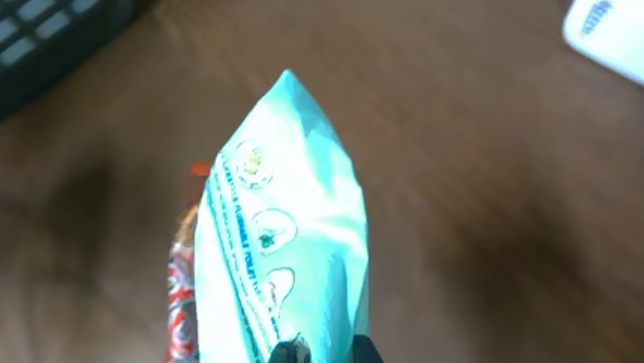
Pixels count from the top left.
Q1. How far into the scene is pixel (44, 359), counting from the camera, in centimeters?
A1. It's roughly 33 cm from the lens.

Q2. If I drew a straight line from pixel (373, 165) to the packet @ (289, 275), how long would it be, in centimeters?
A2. Roughly 27 cm in a straight line.

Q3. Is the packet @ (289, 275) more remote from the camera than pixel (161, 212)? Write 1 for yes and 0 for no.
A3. 0

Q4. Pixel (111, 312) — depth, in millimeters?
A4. 337 mm from the camera.

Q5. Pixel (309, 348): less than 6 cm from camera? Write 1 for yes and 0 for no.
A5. 0

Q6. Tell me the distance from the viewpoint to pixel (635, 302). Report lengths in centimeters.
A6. It's 29 cm away.

